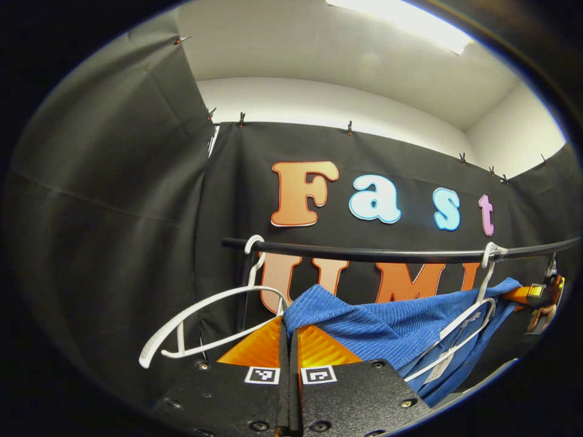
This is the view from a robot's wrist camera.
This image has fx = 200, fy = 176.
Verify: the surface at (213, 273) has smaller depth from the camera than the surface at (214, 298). no
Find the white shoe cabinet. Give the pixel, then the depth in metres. This image doesn't seem to have a white shoe cabinet in it.
